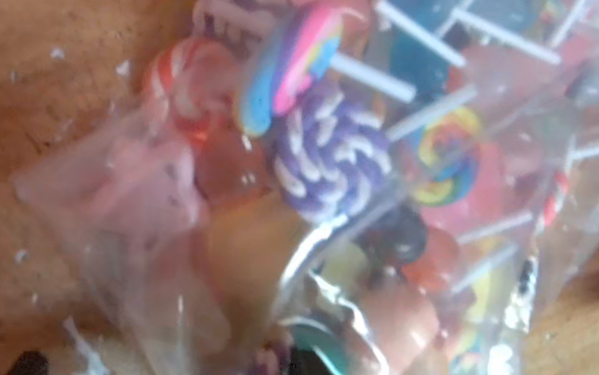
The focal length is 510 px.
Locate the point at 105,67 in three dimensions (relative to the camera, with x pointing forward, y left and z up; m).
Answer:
(0.100, 0.040, 0.023)

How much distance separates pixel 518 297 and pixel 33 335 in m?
0.123

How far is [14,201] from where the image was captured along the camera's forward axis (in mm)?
94

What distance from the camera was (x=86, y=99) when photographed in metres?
0.099

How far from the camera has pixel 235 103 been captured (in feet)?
0.324

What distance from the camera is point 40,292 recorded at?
10.1cm

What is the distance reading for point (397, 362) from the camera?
12.3 centimetres

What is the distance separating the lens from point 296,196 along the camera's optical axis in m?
0.101

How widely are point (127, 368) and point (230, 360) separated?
3.3 centimetres

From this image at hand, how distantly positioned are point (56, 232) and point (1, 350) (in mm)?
25

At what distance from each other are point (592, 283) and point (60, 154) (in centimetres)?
21.9

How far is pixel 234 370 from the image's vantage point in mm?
100

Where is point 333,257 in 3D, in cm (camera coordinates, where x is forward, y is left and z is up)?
(11.1, -0.6, -1.2)

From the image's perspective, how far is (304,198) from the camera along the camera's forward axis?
0.333 feet

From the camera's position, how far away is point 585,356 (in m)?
0.251

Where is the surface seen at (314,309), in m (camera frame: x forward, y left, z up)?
(0.107, -0.002, -0.021)

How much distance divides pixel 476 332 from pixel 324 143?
2.68 inches
